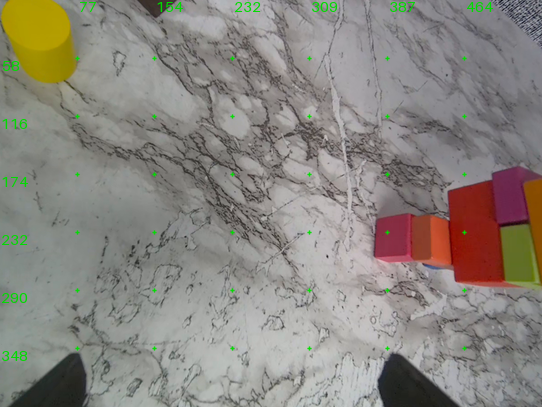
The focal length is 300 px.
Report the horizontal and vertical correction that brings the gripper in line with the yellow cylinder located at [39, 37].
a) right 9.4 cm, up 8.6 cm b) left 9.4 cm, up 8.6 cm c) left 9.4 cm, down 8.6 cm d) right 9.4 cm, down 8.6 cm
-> b
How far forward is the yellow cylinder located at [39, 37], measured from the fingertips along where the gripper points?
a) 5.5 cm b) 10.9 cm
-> b
